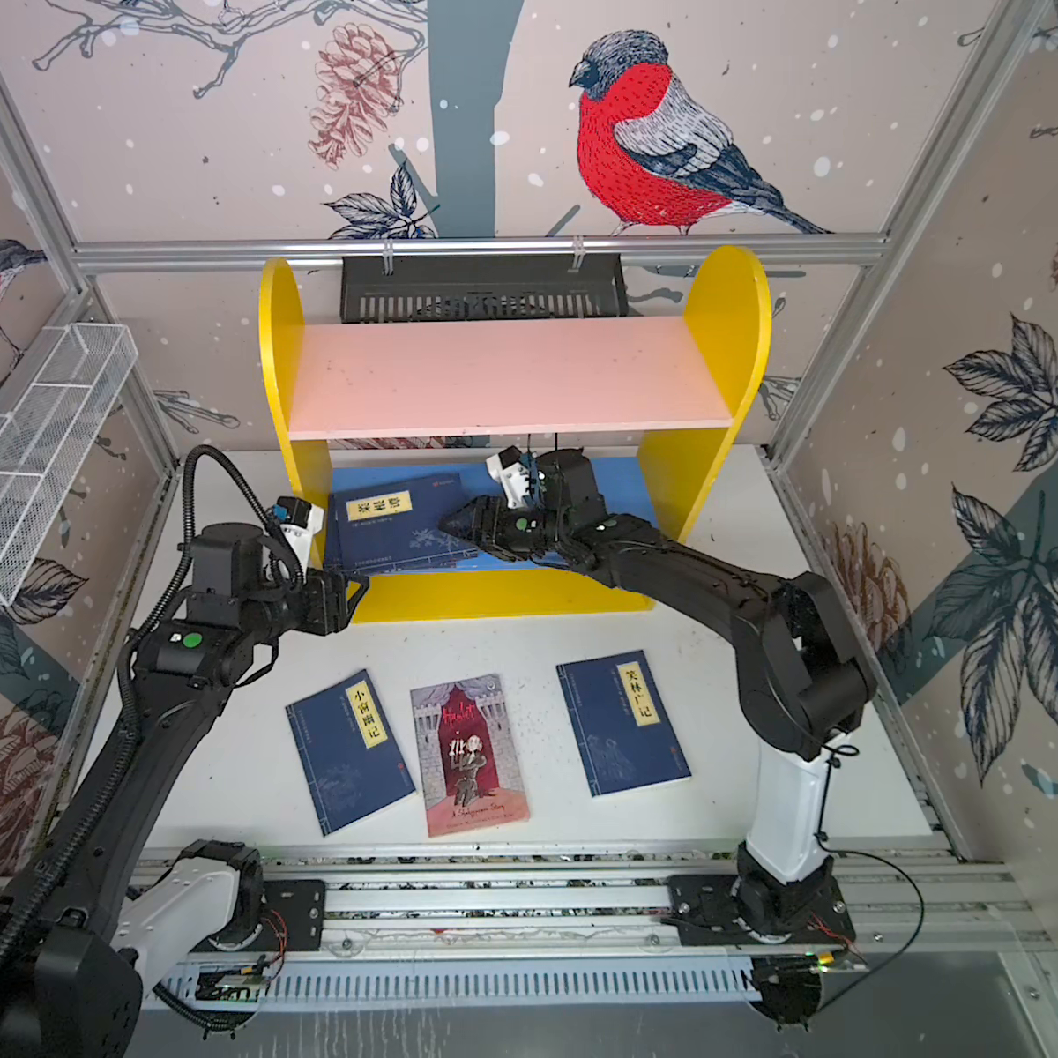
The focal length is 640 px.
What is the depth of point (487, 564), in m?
0.888
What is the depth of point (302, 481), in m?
0.751
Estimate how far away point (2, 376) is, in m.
0.829
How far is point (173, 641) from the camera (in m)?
0.546
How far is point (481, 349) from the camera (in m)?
0.781
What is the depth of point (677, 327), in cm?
81.9
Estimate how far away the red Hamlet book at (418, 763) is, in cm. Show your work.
Actual size ≈ 19.4 cm
Opposite edges: (408, 689), (427, 837)
Apparent size = √((427 − 408)² + (837 − 689)²) = 149 px
Distance = focal length × actual size / apparent size = 640 × 19.4 / 149 = 83.3 cm
